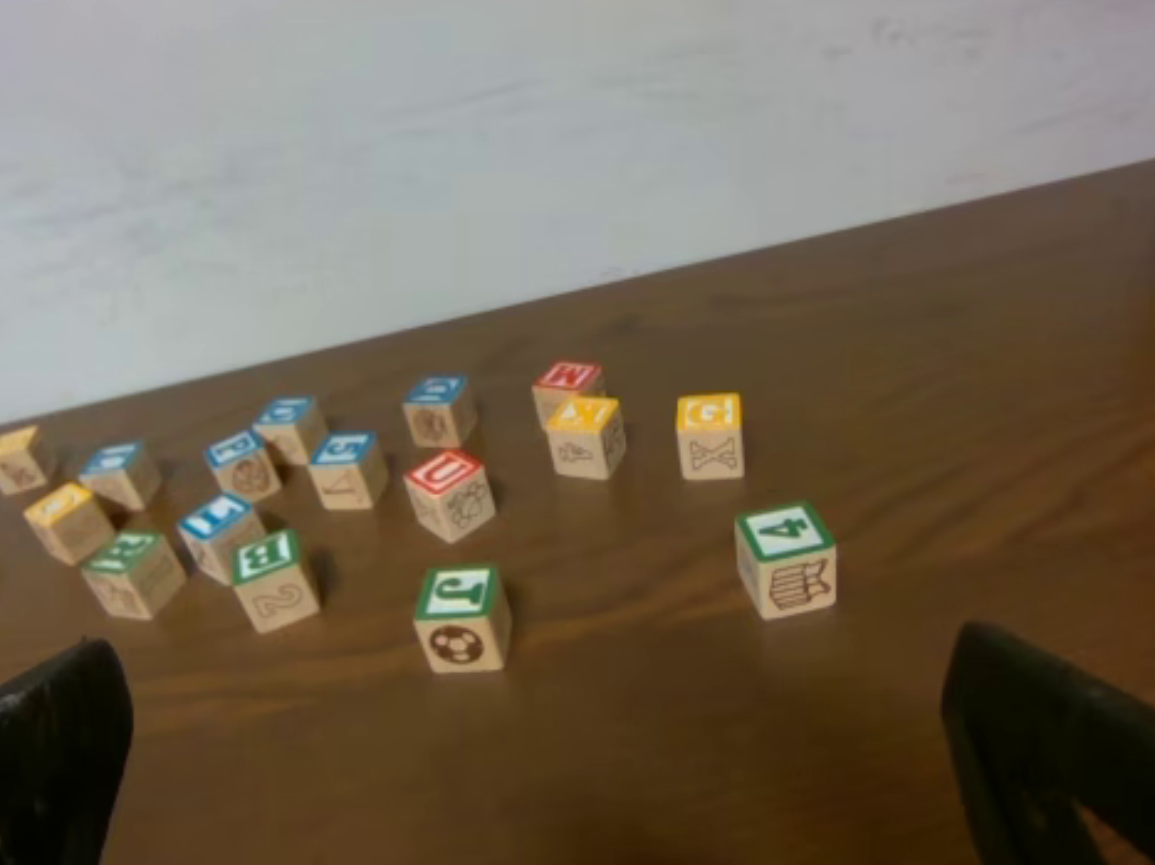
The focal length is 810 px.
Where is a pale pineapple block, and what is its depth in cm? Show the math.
Position in the image: (273, 582)
Endpoints: (258, 543), (288, 624)
Size in the image = sqrt((288 - 258)^2 + (624 - 543)^2) = 86 px
True size: about 3.9 cm
Depth = focal length * true size / size in the image = 810 * 3.9 / 86 = 36.7 cm
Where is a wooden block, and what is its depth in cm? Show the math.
Position in the image: (448, 485)
Endpoints: (416, 515), (487, 474)
Size in the image = sqrt((487 - 416)^2 + (515 - 474)^2) = 82 px
True size: about 4.1 cm
Depth = focal length * true size / size in the image = 810 * 4.1 / 82 = 40.5 cm
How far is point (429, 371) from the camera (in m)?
0.561
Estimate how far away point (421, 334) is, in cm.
61.8
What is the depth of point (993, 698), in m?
0.085
